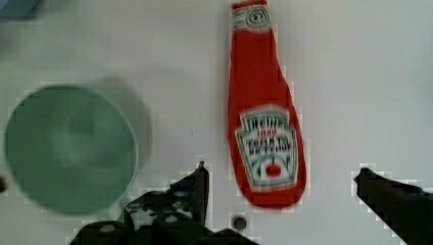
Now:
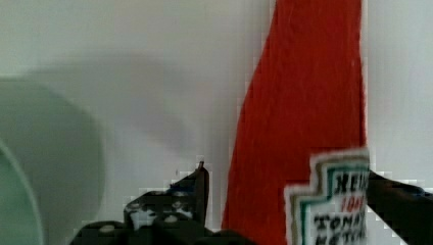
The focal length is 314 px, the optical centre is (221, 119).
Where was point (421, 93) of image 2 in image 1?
[331, 115]
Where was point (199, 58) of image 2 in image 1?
[212, 103]
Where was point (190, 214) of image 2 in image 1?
on the gripper
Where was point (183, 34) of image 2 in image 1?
[203, 91]
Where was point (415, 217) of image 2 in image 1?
on the gripper
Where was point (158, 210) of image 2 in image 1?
on the gripper
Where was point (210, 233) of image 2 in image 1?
on the gripper
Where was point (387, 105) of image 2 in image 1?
[313, 123]
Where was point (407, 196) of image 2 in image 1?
on the gripper
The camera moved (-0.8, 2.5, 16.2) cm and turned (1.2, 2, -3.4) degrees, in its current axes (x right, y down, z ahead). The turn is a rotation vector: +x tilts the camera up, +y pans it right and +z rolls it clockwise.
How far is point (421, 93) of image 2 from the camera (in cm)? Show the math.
Match in image 1: (331, 115)
Lens distortion: small
Corrected for the turn = (331, 115) rotated by (-1.2, -2, 3.4) degrees = (319, 128)
Shift in x = 319 - 421 = -102 px
Pixels from centre = 319 - 221 = 98 px
Depth = (focal length · move right - pixels from centre · move ahead) / shift = (314 · (-0.8) - 98 · 16.2) / (-102) = (-251.2 - 1587.6) / (-102) = -1838.8 / (-102) = 18.0 cm
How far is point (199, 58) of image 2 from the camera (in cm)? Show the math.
Match in image 1: (212, 103)
Lens distortion: small
Corrected for the turn = (212, 103) rotated by (-1.2, -2, 3.4) degrees = (202, 109)
Shift in y = 109 - 58 = 51 px
Pixels from centre = 109 - 119 = -10 px
Depth = (focal length · move down - pixels from centre · move ahead) / shift = (314 · 2.5 - (-10) · 16.2) / 51 = (785 - (-162)) / 51 = 947 / 51 = 18.6 cm
